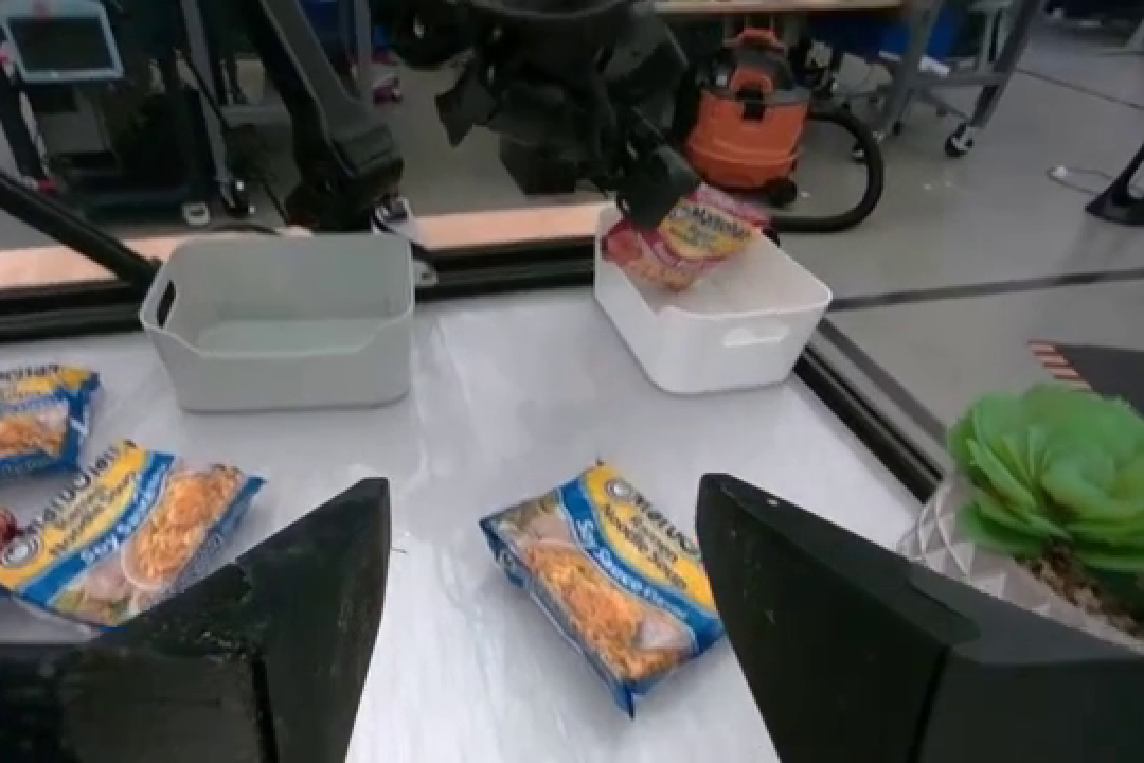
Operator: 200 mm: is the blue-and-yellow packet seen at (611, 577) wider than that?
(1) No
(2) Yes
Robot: (1)
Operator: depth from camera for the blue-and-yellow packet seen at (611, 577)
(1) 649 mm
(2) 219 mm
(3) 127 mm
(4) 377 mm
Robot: (4)
